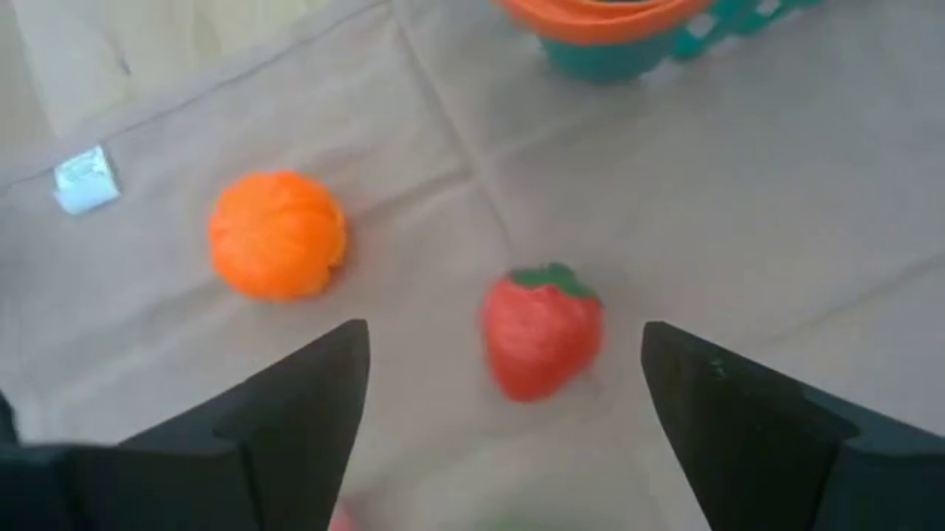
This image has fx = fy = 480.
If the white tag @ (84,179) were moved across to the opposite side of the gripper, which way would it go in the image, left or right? Right.
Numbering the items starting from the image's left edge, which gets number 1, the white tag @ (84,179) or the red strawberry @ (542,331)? The white tag.
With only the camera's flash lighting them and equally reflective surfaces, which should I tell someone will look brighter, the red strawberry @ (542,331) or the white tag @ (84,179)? The red strawberry.
